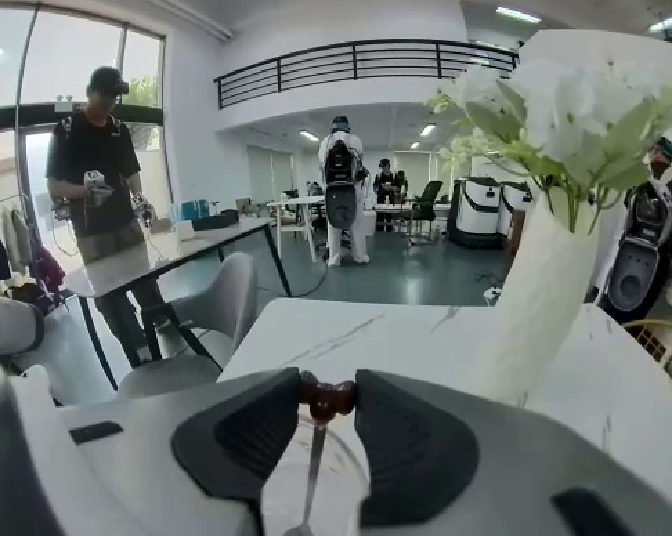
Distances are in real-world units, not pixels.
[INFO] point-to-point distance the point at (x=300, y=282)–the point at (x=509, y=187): 3.4m
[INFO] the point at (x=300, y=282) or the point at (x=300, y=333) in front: the point at (x=300, y=333)
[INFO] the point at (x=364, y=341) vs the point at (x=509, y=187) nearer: the point at (x=364, y=341)
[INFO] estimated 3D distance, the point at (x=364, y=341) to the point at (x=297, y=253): 2.8m
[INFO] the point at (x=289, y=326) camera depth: 0.3m
